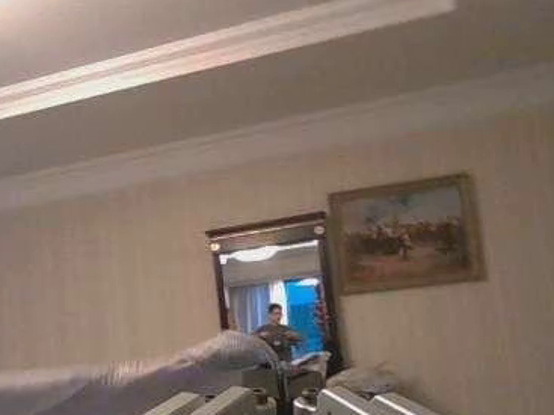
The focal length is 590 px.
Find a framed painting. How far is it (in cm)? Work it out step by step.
Position in the image: (406, 233)
Opposite edges: (328, 247), (477, 225)
Span in pixels = sqrt((477 - 328)^2 + (247 - 225)^2) = 151 px
Physical span ≈ 86.5 cm
Distance from the camera = focal length * physical span / span in pixels = 590 * 86.5 / 151 = 338.0 cm
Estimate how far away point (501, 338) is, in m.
3.284
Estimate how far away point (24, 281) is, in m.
4.177
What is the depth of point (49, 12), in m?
2.461
